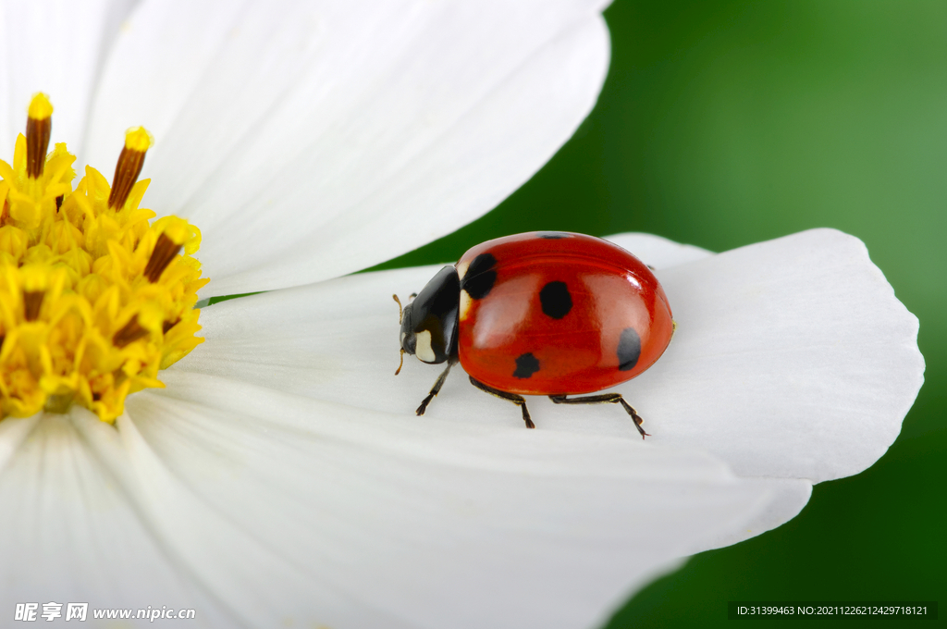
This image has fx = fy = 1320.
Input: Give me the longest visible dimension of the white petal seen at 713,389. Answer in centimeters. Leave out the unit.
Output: 1.9
